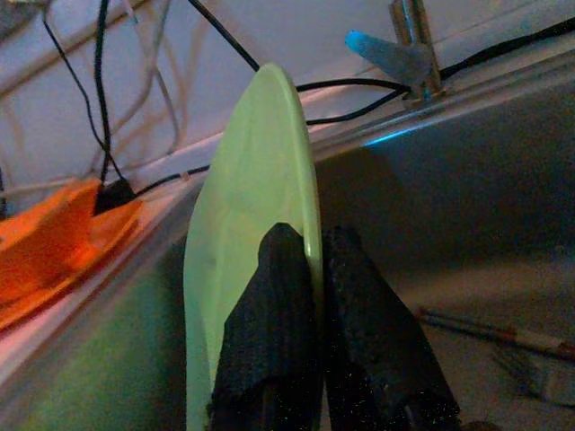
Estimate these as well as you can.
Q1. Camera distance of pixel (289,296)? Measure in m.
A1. 0.067 m

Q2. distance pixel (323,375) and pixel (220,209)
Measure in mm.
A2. 166 mm

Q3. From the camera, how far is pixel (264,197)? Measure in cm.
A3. 15.2 cm

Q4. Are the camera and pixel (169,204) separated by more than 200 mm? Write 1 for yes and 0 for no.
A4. 1

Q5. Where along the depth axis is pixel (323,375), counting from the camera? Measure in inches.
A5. 2.7 in

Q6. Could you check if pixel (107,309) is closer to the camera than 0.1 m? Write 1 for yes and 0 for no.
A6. 0

